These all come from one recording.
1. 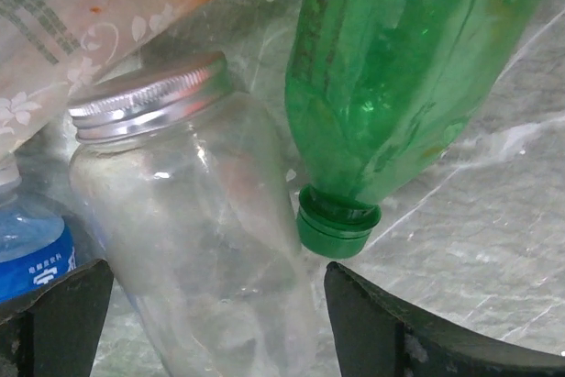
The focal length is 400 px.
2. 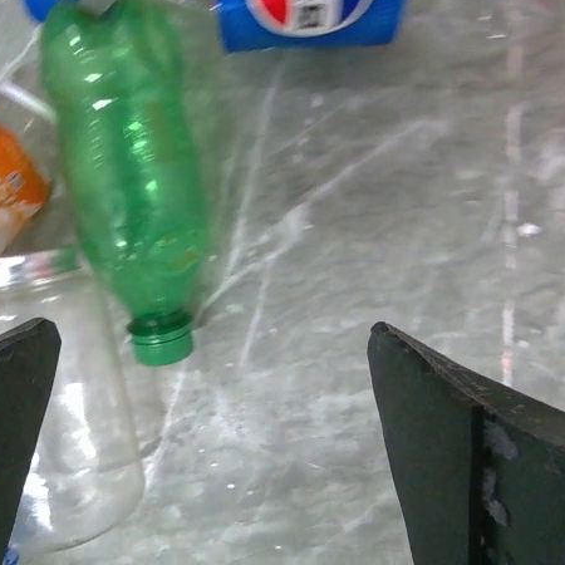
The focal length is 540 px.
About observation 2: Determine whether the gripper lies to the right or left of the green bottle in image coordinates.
Right

